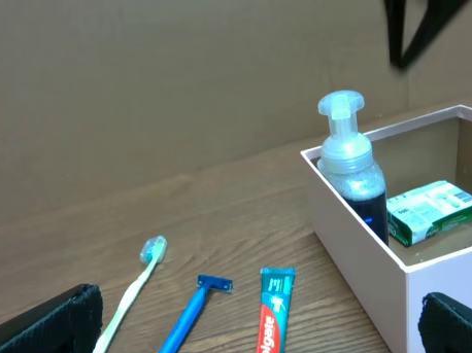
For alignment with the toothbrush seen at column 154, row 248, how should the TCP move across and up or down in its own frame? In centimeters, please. left by 13.1 cm; down by 17.8 cm
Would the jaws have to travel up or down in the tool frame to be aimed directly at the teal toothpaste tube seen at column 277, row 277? down
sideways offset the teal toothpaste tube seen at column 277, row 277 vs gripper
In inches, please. right by 0.7 in
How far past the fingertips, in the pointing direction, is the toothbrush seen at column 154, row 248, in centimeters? roughly 26.6 cm
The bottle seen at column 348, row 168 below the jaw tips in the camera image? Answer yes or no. no
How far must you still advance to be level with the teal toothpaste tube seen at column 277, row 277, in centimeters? roughly 18.8 cm
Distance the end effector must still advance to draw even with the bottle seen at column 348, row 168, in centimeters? roughly 17.8 cm
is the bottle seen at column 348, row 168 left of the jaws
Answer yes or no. no
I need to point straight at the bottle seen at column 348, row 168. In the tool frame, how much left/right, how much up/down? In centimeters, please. right by 7.2 cm; down by 3.3 cm
